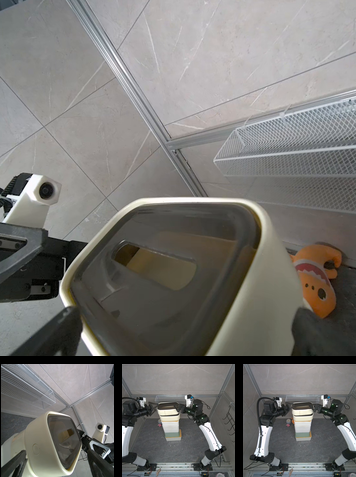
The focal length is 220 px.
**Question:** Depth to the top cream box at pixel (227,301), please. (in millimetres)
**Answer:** 96

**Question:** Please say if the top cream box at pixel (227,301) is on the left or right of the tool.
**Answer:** right

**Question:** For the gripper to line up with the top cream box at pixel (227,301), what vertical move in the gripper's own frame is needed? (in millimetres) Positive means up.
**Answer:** 5

